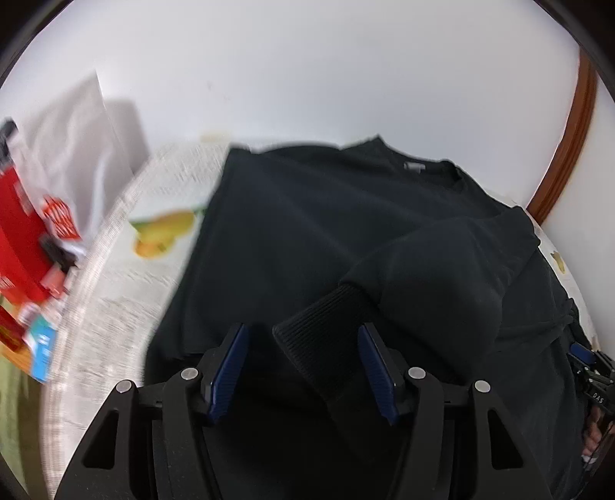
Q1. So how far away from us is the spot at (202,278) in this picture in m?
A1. 0.141 m

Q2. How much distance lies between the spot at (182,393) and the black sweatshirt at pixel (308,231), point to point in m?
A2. 0.136 m

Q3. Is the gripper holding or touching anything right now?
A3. It seems to be touching the dark fabric.

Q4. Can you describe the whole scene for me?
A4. A black long-sleeved garment is spread out with a sleeve folded across it, on a pale surface with a colourful print. Two dark gripper fingers reach in from the bottom, and a pale wall is behind. Some red items and a white bag with a red mark are at the left, and part of a person's hand wearing a patterned band is at the right edge.

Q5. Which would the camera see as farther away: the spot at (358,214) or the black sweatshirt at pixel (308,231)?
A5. the spot at (358,214)

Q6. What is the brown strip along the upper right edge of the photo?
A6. It looks like a strip of brown wooden trim or edging against the pale background.

